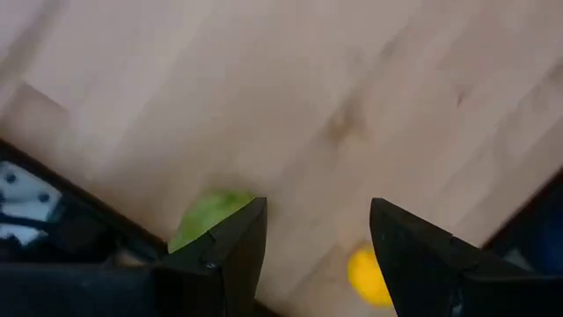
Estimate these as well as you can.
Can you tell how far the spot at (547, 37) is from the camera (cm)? The spot at (547, 37) sits about 27 cm away.
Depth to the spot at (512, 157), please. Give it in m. It's roughly 0.30 m from the lens.
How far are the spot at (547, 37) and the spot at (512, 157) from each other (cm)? About 12 cm.
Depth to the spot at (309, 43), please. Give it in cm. 26 cm from the camera.
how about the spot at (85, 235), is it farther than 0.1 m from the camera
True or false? true
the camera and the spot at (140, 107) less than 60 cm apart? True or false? true
